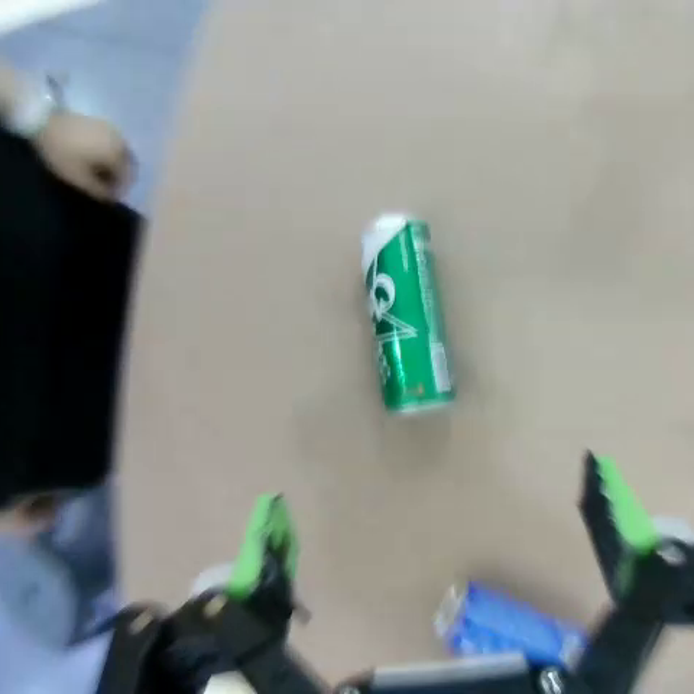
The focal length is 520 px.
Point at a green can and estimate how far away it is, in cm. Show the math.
Pixel: (408, 313)
Edge pixels: (391, 214), (422, 411)
Size in pixels = √((422 - 391)² + (411 - 214)²) = 199 px
Actual size ≈ 13.6 cm
Distance from the camera = focal length × actual size / size in pixels = 520 × 13.6 / 199 = 35.5 cm
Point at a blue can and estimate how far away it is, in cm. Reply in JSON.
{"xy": [502, 629], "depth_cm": 33.5}
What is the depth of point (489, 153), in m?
0.407
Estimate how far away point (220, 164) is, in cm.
41.4
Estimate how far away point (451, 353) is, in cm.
39.5
